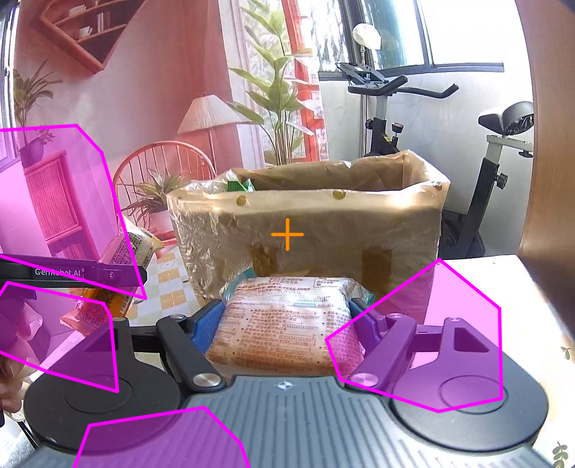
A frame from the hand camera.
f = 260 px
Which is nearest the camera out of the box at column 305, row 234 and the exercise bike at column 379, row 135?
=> The box.
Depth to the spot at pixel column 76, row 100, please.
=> 581 mm.
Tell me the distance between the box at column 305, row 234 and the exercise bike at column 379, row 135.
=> 1019 mm.
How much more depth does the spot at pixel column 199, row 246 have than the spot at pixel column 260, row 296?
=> 153 mm.
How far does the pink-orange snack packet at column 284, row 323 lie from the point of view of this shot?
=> 110 mm.
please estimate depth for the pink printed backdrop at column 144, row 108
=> 709 mm.
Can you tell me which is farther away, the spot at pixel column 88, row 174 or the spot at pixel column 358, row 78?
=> The spot at pixel column 358, row 78.
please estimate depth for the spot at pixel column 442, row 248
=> 900 mm.
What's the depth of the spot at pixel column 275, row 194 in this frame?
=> 219 mm.
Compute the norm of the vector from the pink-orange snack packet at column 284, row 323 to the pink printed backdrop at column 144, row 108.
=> 878 mm.
